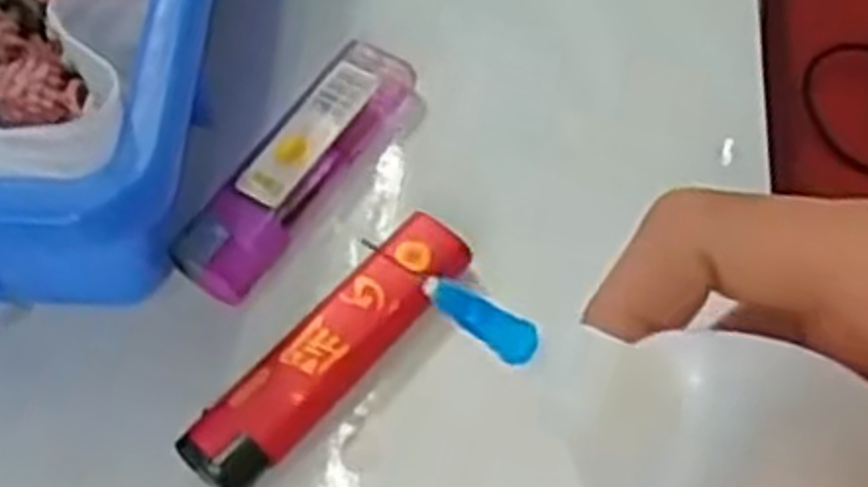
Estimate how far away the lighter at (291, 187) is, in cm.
32.3
